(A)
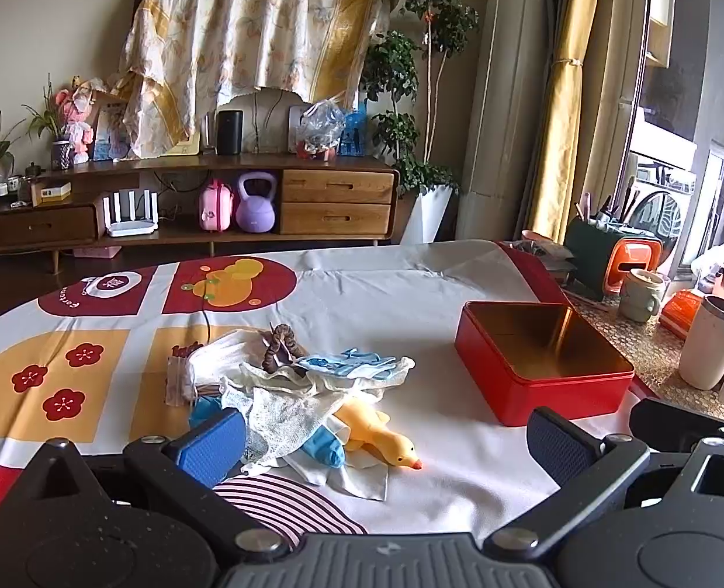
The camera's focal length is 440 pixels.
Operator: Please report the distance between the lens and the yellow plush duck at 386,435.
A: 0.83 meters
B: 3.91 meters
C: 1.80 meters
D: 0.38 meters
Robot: D
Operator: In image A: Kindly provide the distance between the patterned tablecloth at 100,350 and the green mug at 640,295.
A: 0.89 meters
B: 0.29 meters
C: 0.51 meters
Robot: A
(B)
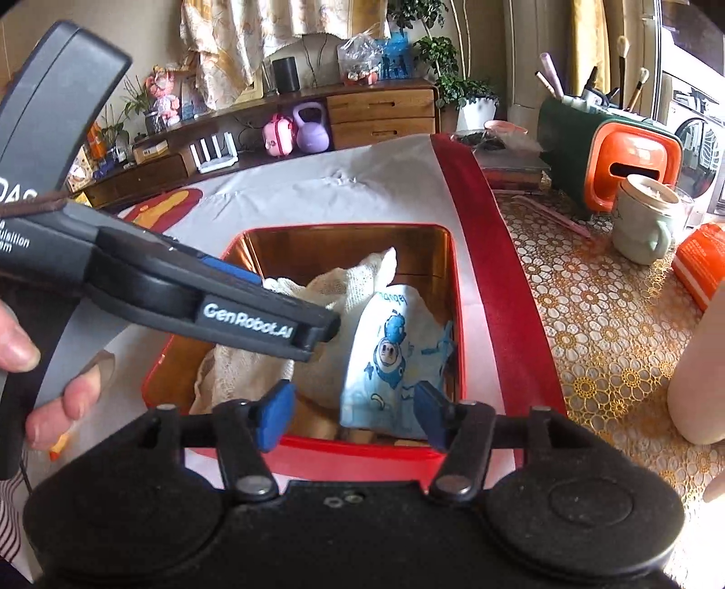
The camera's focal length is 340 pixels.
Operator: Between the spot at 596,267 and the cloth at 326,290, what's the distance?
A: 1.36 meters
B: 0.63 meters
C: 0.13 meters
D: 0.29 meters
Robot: D
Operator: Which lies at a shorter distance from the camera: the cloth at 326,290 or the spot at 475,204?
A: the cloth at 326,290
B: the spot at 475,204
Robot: A
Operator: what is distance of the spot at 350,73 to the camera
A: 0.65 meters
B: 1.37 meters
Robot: B
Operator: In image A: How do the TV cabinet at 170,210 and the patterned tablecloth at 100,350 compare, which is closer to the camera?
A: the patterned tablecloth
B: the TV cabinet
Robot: A
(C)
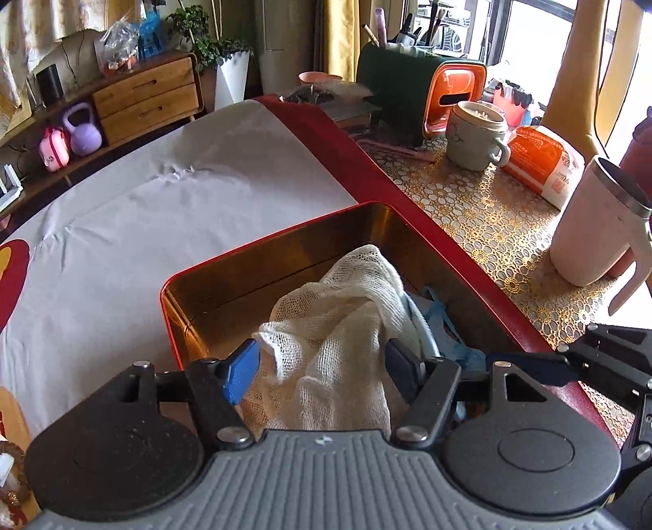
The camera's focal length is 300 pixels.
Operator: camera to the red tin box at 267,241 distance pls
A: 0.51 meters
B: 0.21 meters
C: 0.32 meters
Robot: B
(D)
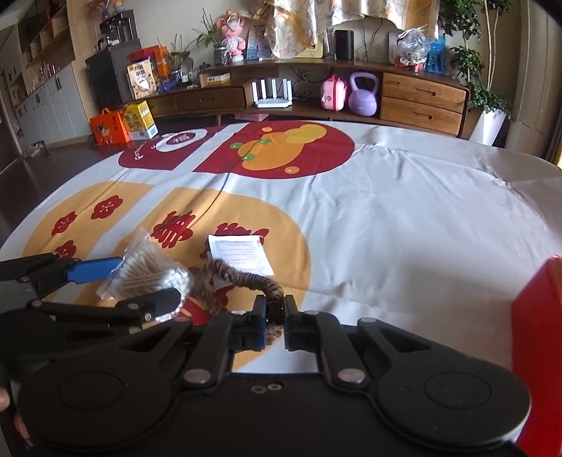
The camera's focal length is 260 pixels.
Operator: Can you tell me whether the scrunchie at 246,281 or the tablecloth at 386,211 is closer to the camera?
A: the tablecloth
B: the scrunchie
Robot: B
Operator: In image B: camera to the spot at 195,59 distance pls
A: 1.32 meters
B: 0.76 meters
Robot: A
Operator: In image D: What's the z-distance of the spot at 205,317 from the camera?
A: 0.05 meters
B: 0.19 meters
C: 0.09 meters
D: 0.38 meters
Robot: B
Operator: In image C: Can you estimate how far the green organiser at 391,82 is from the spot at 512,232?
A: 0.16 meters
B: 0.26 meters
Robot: B
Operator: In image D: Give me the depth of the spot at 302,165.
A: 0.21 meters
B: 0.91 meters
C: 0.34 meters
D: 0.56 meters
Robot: C
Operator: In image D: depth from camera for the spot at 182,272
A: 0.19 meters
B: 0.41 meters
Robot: A
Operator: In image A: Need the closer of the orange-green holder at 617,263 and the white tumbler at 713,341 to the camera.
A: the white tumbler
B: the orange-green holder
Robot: A
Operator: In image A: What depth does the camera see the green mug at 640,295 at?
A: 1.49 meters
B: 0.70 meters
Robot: B
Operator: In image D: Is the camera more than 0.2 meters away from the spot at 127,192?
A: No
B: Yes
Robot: B
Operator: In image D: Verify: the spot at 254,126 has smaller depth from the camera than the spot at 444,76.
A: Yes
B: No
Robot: A
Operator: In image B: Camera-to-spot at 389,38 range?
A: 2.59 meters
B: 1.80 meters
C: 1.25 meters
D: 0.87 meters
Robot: C
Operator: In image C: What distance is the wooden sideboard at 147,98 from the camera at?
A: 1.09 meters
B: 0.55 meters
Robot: A
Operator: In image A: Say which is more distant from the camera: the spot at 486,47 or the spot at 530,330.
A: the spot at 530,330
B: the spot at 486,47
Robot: B
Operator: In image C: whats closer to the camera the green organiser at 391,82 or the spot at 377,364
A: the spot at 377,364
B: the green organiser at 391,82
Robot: A
